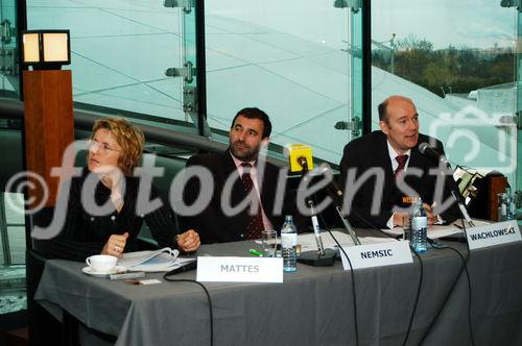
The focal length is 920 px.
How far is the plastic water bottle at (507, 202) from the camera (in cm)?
431.2
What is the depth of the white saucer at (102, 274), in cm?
314.5
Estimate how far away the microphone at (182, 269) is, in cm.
320.3
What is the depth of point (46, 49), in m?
4.031
